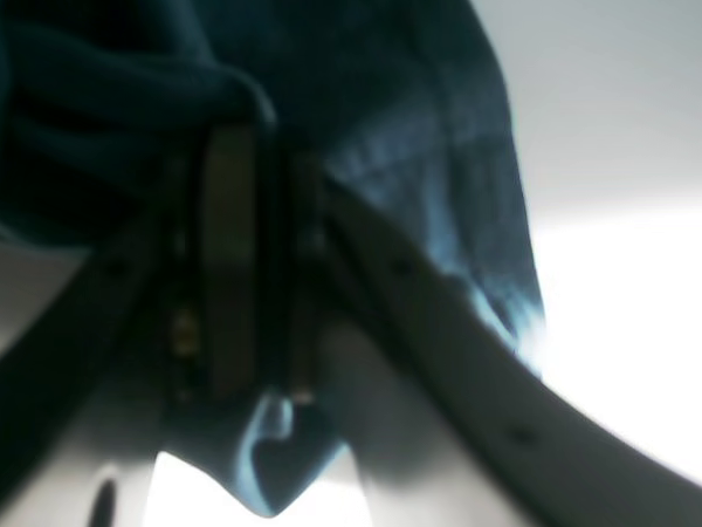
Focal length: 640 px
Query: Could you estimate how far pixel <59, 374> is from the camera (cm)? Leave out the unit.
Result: 6.3
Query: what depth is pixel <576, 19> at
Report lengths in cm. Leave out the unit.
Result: 17.2
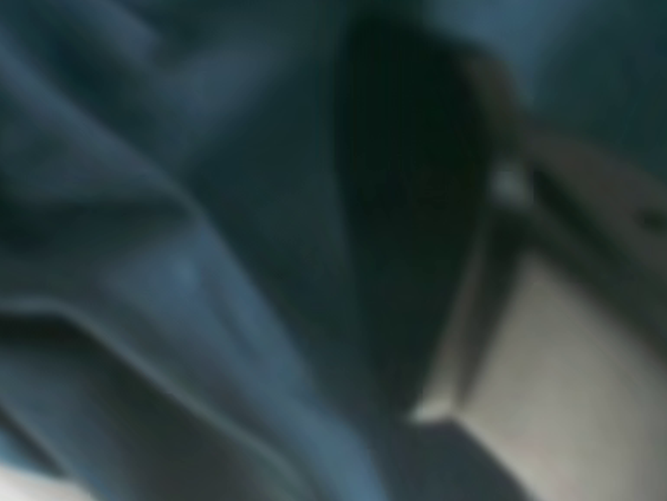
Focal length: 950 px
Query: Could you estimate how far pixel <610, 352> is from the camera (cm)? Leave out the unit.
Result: 8.1
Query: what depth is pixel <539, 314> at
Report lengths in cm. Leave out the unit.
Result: 8.7
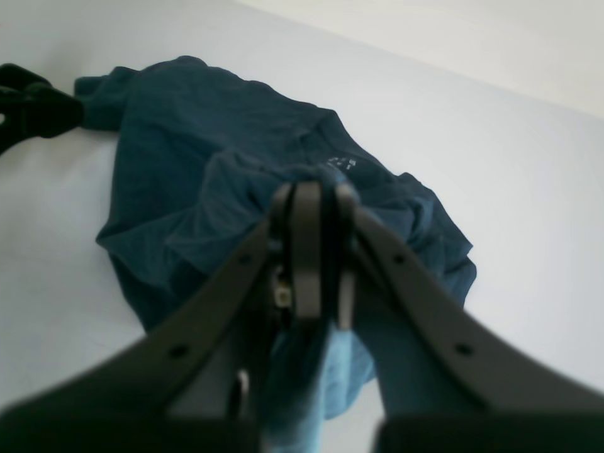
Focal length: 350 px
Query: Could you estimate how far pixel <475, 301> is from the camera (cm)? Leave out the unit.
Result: 30.9
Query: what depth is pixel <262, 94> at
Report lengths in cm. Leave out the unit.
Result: 41.4
